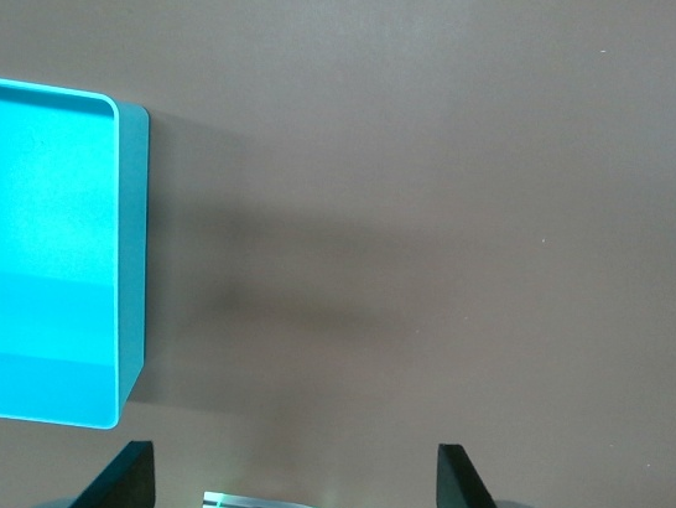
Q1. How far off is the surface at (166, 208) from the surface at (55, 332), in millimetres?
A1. 204

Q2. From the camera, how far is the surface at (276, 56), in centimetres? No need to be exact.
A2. 47

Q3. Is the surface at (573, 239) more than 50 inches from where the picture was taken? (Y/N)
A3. N

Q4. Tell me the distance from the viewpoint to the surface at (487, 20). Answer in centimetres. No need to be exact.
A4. 47

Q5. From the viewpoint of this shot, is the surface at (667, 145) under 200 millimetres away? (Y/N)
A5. N

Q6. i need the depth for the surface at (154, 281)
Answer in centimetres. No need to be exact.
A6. 53

